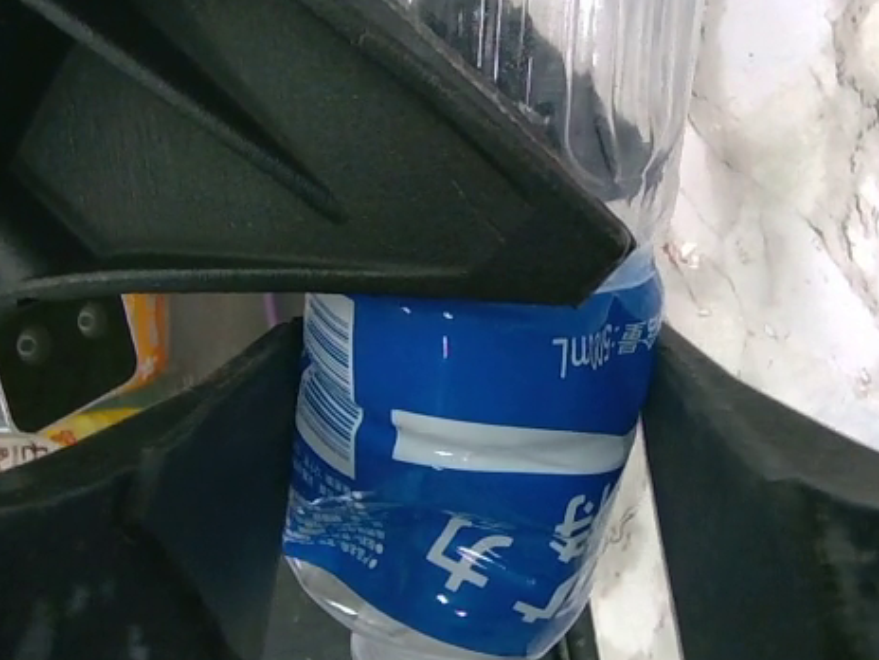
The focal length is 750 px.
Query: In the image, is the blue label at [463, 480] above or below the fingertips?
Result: below
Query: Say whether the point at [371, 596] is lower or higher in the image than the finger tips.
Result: lower
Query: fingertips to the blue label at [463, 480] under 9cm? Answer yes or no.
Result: yes
